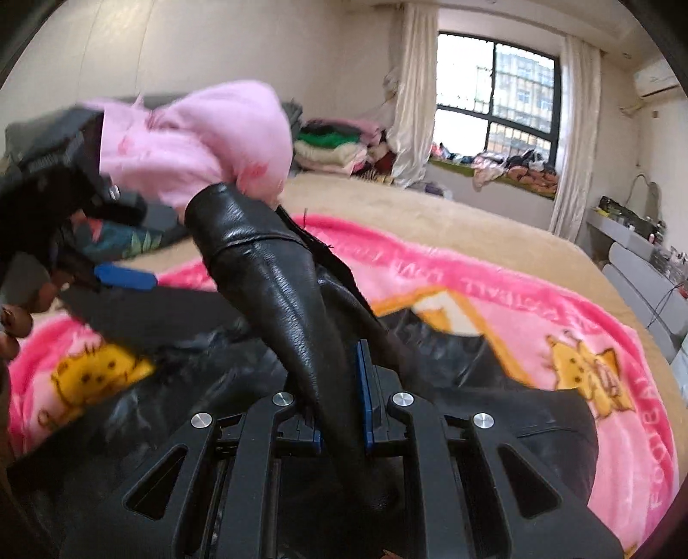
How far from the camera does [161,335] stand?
26.9 cm

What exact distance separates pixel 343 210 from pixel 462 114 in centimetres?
278.4

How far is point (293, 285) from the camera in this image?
96mm

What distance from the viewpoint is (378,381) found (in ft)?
0.294

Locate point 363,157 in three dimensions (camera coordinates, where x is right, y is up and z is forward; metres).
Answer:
(0.175, 0.990, 1.922)

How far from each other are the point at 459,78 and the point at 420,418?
3.722 m

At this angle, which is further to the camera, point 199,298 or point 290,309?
point 199,298

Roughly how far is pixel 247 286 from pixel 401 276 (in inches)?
18.09

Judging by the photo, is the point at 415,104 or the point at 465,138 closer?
the point at 415,104

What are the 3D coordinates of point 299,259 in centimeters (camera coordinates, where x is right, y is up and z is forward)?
(-1.7, 1.0, 10.7)

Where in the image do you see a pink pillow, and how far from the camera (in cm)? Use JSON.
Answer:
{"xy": [193, 142], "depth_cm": 55.8}

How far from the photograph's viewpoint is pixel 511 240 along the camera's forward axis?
0.898 meters

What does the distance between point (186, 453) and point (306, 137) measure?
221.7cm

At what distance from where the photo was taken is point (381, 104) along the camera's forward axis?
2.305 metres

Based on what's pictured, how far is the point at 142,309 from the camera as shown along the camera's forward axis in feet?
1.032

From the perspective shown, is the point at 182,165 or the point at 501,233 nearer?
the point at 182,165

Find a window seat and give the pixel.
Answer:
[462,170]

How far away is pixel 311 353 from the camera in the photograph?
86mm

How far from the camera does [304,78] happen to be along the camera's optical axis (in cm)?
196.2
